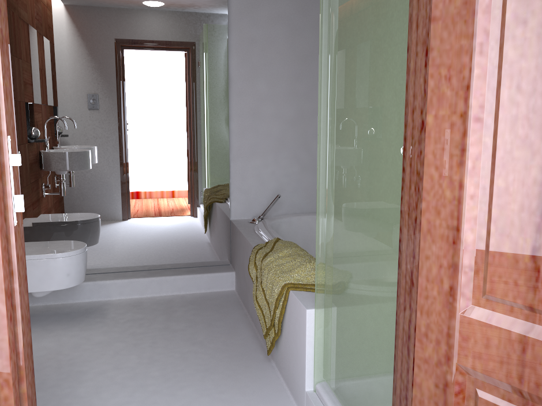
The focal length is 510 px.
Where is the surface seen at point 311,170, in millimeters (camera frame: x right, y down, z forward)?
(296, -235, 3684)

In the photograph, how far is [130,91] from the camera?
329 centimetres

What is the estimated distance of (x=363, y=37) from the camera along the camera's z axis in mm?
1468

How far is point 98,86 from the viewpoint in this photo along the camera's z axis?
3241 millimetres

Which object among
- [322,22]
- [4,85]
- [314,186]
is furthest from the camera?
[314,186]

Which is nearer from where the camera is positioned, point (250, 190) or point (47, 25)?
point (47, 25)

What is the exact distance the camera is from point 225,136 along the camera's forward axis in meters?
3.48

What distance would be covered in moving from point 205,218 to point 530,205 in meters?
2.91

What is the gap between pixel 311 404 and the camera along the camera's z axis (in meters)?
1.88

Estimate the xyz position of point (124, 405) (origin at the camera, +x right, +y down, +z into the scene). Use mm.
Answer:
(-595, 821, 2094)

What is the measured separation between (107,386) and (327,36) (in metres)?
1.71

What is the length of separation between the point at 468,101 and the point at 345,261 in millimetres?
931

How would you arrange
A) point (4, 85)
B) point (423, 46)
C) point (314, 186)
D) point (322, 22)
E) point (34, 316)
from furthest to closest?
point (314, 186) > point (34, 316) > point (322, 22) > point (423, 46) > point (4, 85)

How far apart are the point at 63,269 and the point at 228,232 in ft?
3.82

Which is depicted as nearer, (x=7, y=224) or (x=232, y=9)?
(x=7, y=224)

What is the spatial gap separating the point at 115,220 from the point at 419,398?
2.79 meters

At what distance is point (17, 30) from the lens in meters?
3.09

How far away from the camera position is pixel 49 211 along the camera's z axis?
3.29 m

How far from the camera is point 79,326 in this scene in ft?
9.48

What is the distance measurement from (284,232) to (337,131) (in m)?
1.84

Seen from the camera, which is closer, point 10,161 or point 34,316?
point 10,161

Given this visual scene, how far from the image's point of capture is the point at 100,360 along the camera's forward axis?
248cm

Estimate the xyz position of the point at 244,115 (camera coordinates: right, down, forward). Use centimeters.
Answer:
(-18, -60, 351)
